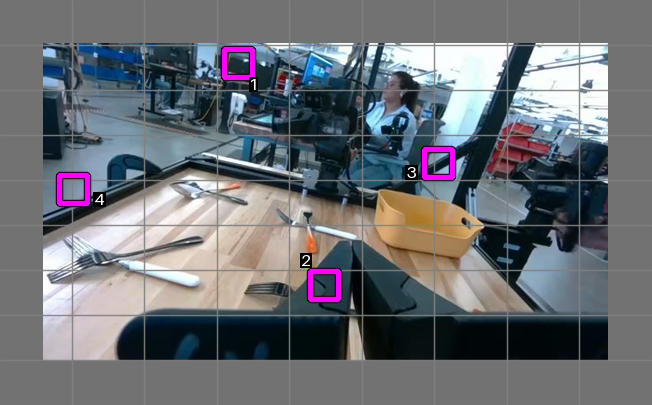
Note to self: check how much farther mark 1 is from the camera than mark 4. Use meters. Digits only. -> 2.44
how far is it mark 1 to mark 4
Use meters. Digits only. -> 3.34
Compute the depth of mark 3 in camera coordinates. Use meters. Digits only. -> 0.73
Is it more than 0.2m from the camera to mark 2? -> no
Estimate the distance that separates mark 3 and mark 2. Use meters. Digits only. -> 0.73
